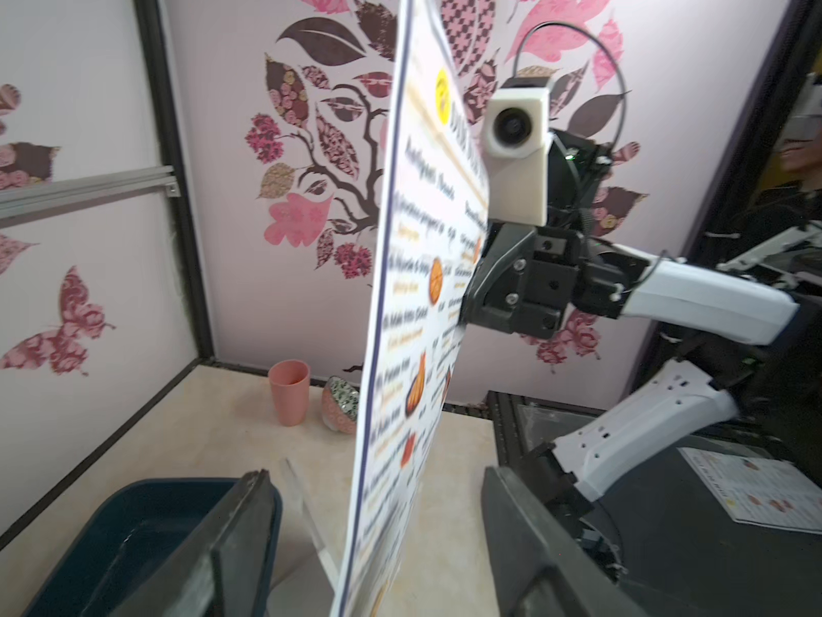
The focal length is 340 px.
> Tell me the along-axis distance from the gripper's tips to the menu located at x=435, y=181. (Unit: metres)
0.037
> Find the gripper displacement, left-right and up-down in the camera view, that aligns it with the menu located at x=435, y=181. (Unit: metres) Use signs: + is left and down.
(-0.018, -0.071)
